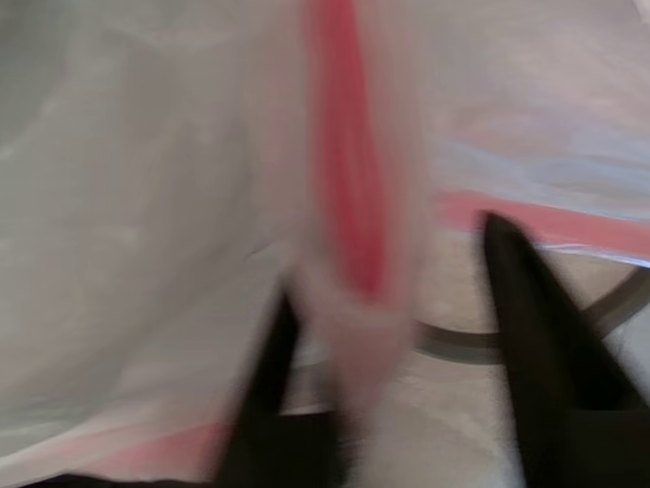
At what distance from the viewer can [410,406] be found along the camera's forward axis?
1.685 ft

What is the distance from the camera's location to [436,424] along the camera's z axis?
52.3 cm

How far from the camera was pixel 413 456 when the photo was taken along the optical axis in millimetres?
546

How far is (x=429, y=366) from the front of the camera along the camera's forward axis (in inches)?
19.00
